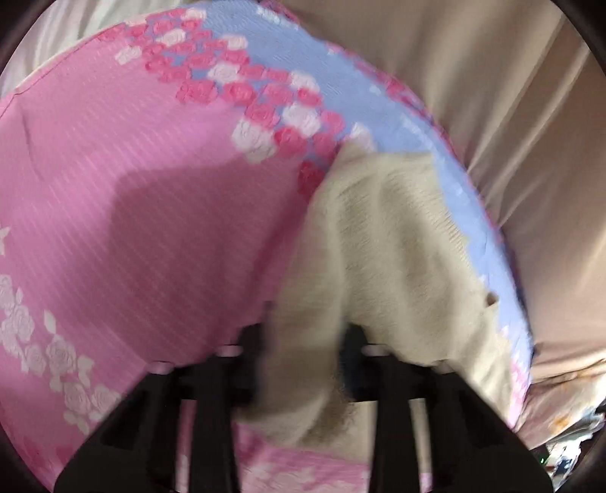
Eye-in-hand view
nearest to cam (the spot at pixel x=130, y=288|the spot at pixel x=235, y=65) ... The spot at pixel x=130, y=288.
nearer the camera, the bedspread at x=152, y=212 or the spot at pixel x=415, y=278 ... The bedspread at x=152, y=212.
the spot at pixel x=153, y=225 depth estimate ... 11.5 cm.
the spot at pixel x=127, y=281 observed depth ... 10.1 cm.
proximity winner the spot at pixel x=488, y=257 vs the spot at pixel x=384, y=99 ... The spot at pixel x=384, y=99.
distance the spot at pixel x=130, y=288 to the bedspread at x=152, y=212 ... 4.6 cm.
